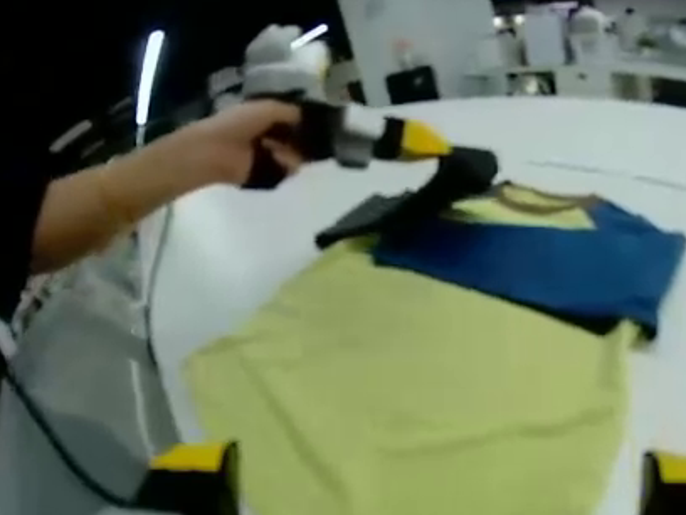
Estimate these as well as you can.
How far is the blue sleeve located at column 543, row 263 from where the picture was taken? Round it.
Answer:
About 27 cm
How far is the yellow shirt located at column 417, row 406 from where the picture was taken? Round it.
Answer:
About 21 cm
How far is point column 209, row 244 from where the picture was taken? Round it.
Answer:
About 68 cm
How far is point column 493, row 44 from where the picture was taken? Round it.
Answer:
About 214 cm
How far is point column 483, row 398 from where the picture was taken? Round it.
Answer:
About 19 cm
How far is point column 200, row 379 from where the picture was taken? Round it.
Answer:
About 32 cm
